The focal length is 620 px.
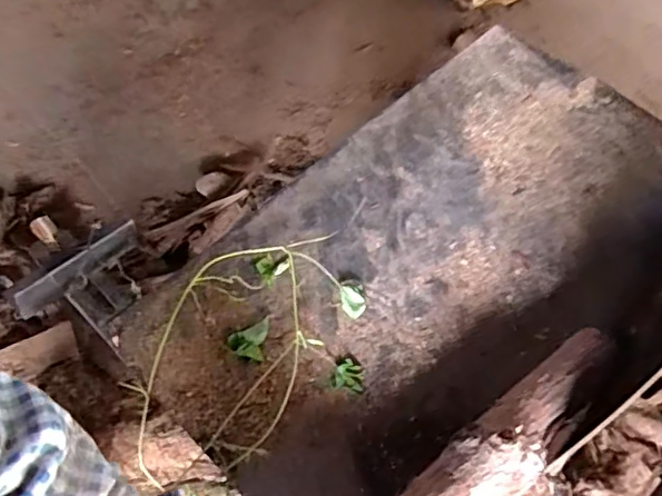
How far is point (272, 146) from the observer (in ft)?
5.553

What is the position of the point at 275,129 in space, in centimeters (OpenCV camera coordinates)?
(-15.6, -33.1, 173.5)

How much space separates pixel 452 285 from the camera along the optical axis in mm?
735

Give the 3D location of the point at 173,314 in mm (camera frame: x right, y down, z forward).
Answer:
(-176, 74, 685)

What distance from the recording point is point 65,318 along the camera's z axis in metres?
1.272

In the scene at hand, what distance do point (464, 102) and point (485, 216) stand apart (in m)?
0.184

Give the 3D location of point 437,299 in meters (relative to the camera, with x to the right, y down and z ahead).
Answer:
(0.122, 0.060, 0.725)

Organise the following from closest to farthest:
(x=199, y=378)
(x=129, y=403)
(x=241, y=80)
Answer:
(x=199, y=378), (x=129, y=403), (x=241, y=80)

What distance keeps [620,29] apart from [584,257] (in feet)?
4.867

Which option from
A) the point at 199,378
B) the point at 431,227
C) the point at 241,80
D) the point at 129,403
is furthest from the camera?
the point at 241,80

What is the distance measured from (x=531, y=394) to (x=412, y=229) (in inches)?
9.28

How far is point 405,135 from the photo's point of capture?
0.831 m

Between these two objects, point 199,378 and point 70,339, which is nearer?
point 199,378

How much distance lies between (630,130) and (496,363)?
15.44 inches

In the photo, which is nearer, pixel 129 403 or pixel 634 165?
pixel 634 165

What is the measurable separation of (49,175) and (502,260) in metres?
1.233

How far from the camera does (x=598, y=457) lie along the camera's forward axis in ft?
4.189

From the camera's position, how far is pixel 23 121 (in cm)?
168.0

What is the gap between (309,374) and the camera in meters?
0.667

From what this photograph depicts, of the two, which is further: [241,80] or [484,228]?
[241,80]

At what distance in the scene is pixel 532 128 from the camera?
849 millimetres

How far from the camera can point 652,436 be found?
4.338 feet

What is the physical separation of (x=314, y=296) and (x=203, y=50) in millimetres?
1432
